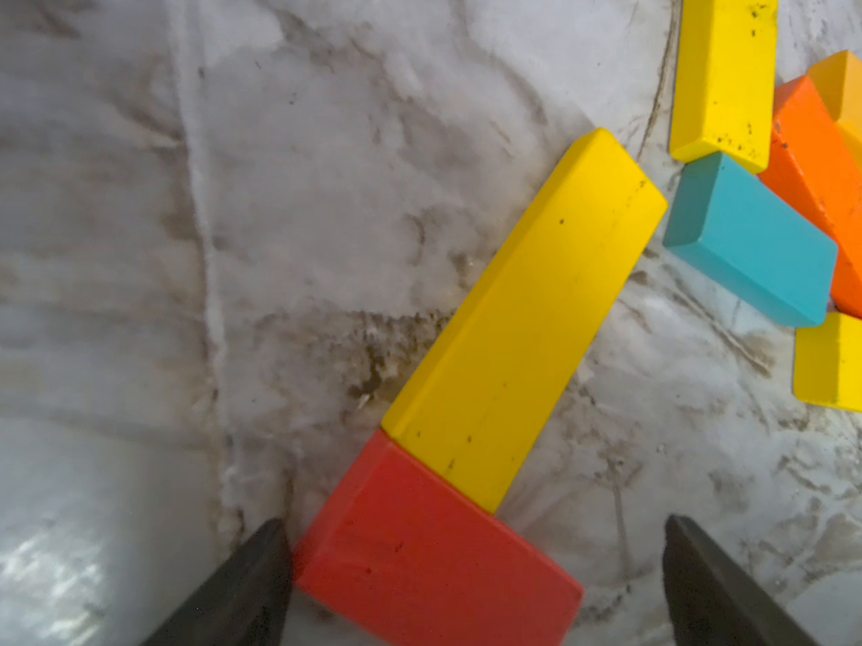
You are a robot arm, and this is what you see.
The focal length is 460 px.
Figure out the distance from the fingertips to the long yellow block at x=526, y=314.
1.8 inches
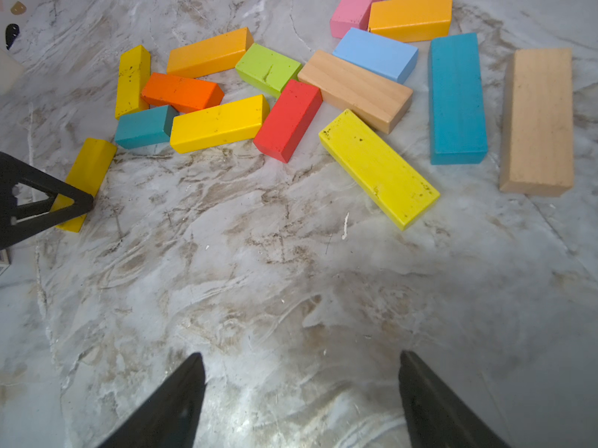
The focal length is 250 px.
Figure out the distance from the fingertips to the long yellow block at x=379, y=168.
4.8 inches
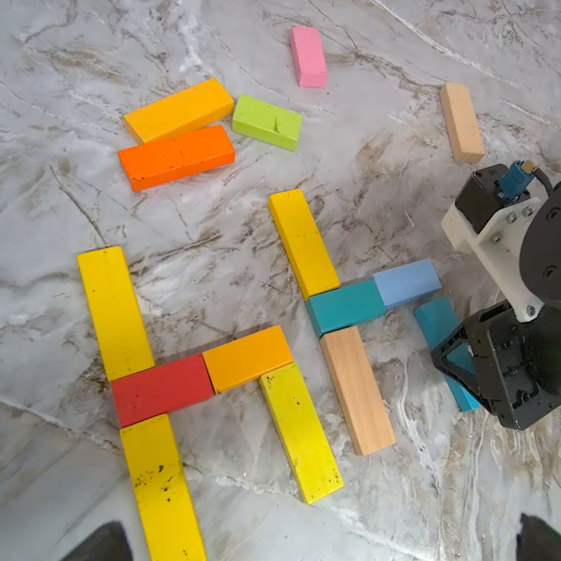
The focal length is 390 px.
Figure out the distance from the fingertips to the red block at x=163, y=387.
7.8 inches
